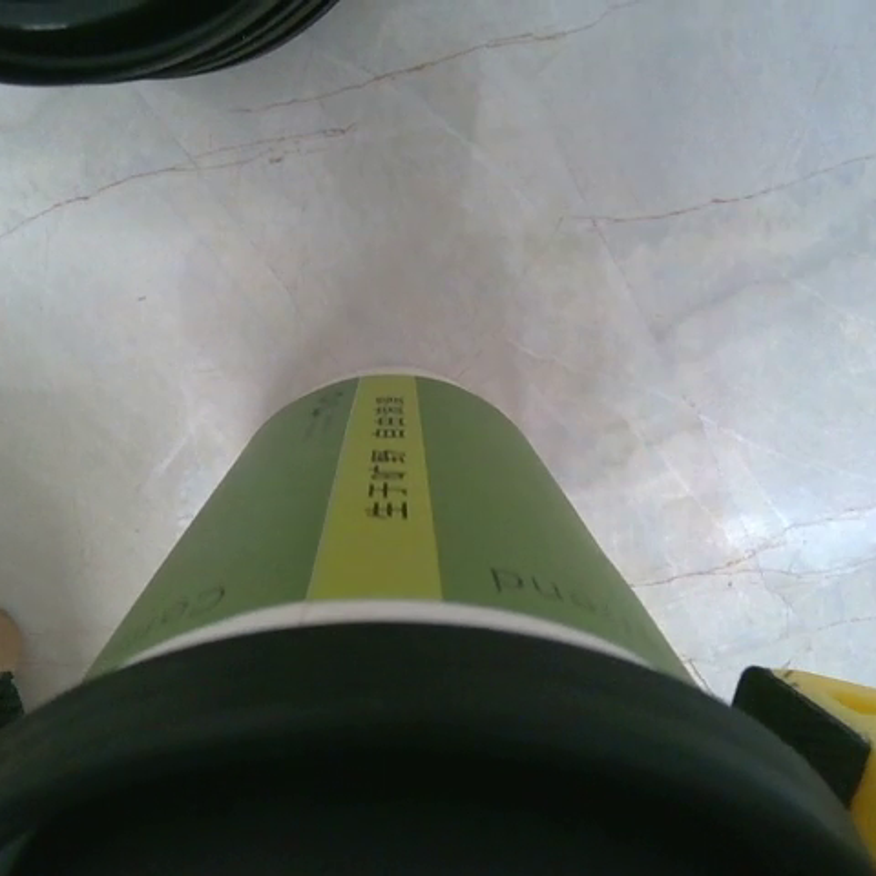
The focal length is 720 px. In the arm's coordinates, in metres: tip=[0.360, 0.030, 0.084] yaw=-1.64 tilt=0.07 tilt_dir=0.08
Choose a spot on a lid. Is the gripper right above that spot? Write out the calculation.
Lid: at (391, 769)
Spot straight below the gripper: (376, 475)
Offset right in the picture ~ 0.002 m
Offset up in the picture ~ 0.027 m, after correcting for the viewing angle (in raw pixels, the point is below the landing spot)
Picture right, in the arm's axes = (cos(yaw), sin(yaw)) = (cos(-1.64), sin(-1.64)) = (-0.069, -0.998)
Picture up, in the arm's axes = (-sin(yaw), cos(yaw)) = (0.998, -0.069)
Move = offset right * picture right + offset up * picture up = 0.002 * (-0.069, -0.998) + 0.027 * (0.998, -0.069) = (0.027, -0.004) m
Target = tip + move = (0.360, 0.030) + (0.027, -0.004) = (0.387, 0.026) m
Distance to move = sqrt(0.027**2 + (-0.004)**2) = 0.027 m
Lined up (within 0.02 m)? 0.027 >= 0.02, so no
